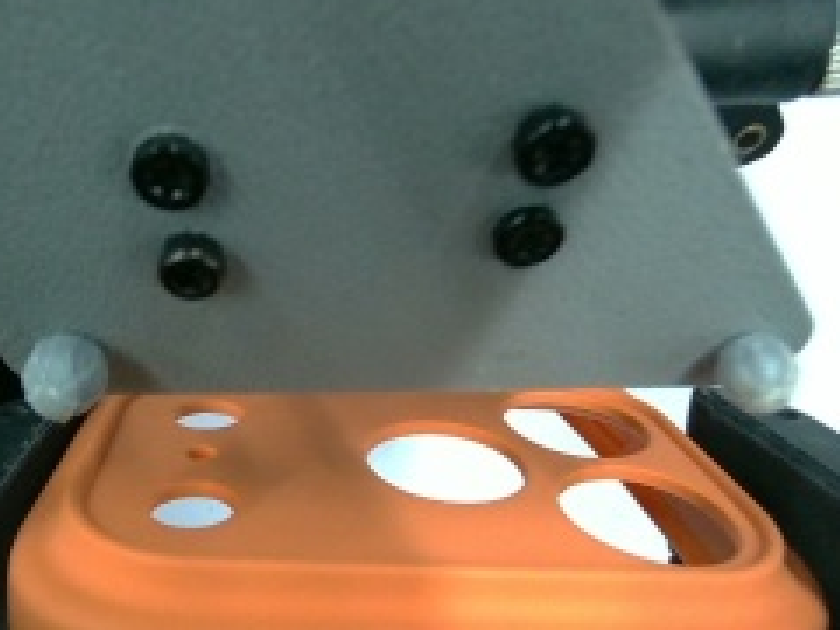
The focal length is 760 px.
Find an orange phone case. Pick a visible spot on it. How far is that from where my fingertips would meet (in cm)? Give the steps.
Where the fingertips would meet: at (377, 425), depth ≈ 11.2 cm
Orange phone case: at (362, 617), depth ≈ 5.6 cm
Forward = object depth - fingertip depth = 5.6 - 11.2 = -5.6 cm
Right of the fingertips ≈ -0.5 cm
Down from the fingertips ≈ 1.1 cm
Total distance = sqrt(forward^2 + right^2 + down^2) = sqrt((-5.6)^2 + (-0.5)^2 + 1.1^2) = 5.7 cm
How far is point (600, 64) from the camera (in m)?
0.047
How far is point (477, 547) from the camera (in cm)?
6.4
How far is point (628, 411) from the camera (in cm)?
8.9
